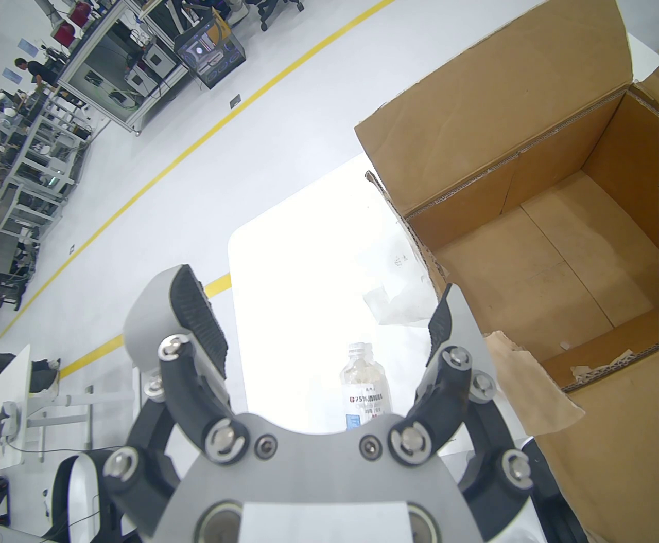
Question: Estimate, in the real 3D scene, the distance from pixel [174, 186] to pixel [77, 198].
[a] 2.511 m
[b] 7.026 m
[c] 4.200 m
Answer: a

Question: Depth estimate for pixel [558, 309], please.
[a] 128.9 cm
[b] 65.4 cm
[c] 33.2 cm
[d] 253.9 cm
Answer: c

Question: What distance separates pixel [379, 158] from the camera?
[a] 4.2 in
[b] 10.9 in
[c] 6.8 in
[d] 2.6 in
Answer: b

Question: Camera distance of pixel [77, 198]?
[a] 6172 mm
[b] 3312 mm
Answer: b

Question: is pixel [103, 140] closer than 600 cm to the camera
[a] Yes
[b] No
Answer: a

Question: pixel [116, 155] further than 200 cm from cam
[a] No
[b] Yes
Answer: b

